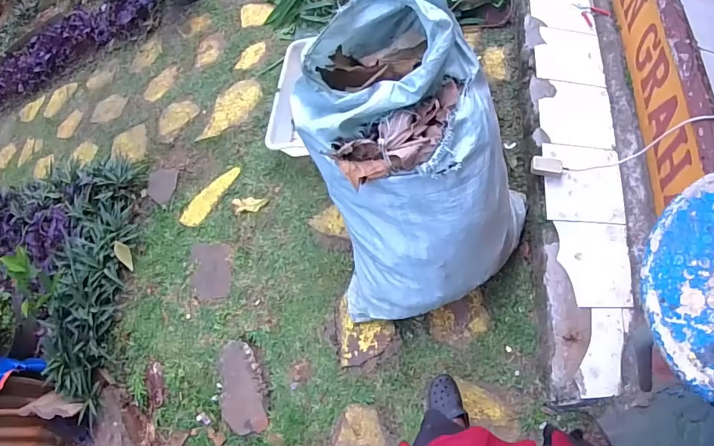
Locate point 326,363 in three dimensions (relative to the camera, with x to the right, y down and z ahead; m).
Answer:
(-0.119, 0.484, 1.585)

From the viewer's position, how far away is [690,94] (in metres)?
1.162

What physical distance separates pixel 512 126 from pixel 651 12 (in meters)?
0.759

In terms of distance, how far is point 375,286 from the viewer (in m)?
1.481

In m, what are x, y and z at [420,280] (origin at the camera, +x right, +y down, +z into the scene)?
(0.185, 0.168, 1.343)

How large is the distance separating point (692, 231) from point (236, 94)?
223.8 cm

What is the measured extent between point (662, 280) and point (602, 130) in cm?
142.5

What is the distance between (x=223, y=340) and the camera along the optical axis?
5.815 feet

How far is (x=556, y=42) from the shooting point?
5.870 ft

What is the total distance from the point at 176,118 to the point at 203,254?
2.777 feet

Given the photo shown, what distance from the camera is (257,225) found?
1943 mm

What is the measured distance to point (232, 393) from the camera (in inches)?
66.79

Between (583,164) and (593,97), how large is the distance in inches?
13.86

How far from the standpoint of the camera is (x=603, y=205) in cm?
147.2

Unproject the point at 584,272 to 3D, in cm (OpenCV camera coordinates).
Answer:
(75.7, 15.8, 141.6)

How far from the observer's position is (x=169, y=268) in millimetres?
1951

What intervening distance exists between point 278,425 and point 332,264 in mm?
634

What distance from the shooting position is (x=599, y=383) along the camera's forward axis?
1281 millimetres
